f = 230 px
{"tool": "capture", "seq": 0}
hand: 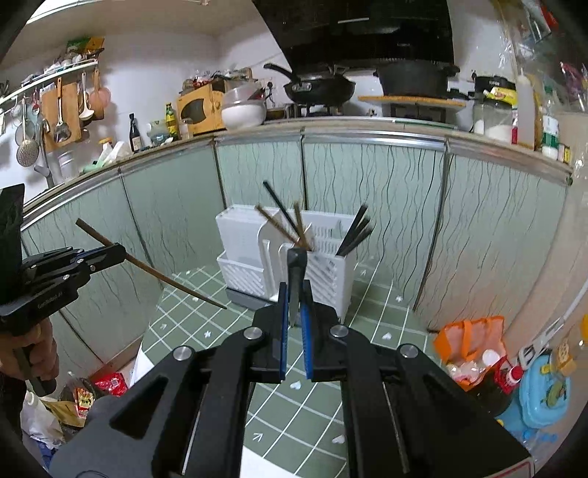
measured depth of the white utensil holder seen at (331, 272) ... 12.1 in.
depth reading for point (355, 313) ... 15.8 in.
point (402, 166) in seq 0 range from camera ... 21.7 in.
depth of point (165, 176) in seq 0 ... 30.0 in.
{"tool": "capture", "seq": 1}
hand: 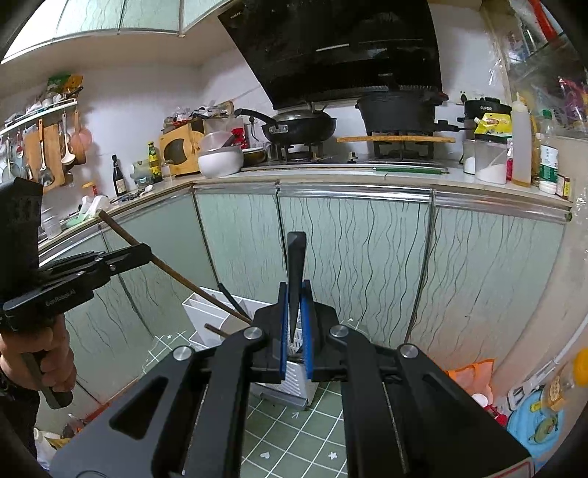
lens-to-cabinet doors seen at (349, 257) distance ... 25.4 in.
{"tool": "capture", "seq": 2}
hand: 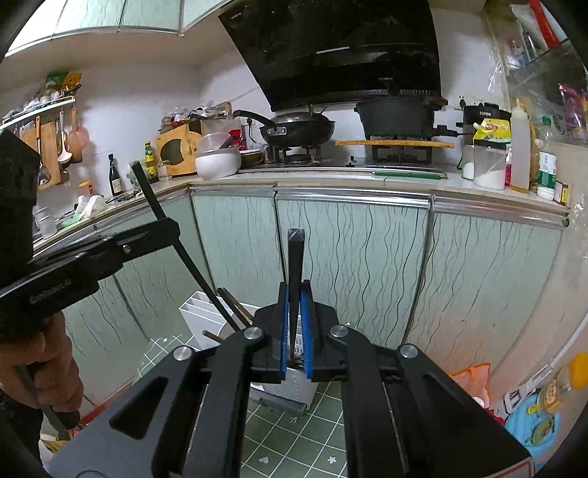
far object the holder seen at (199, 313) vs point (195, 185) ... Point (195, 185).
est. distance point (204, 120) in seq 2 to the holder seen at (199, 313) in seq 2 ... 40.0 in.
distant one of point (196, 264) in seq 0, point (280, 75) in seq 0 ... Point (280, 75) in seq 0.
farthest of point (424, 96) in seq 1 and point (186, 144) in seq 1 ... Point (186, 144) in seq 1.
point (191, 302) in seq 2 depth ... 14.4 in.
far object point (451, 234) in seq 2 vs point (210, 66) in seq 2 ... Point (210, 66) in seq 2.
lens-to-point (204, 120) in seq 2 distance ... 39.3 in.
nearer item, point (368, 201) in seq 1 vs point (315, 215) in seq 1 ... Point (368, 201) in seq 1.
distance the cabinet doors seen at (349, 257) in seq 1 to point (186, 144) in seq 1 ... 40.2 in.
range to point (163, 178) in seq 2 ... 44.6 in.
